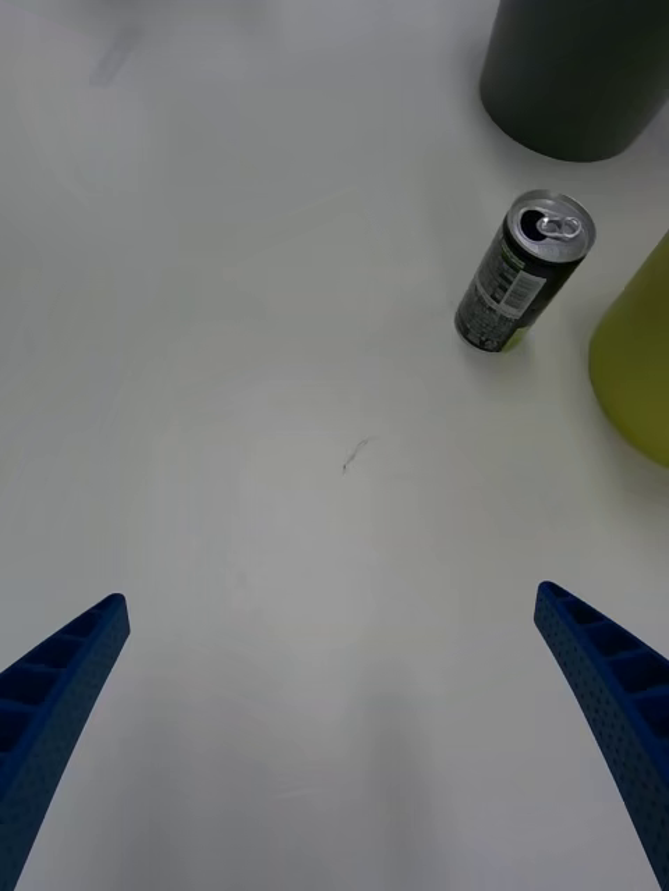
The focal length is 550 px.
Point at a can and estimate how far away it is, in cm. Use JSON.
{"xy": [537, 242], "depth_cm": 30.9}
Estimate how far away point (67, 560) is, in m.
0.31
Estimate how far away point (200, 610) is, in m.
0.31
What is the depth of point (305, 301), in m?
0.39
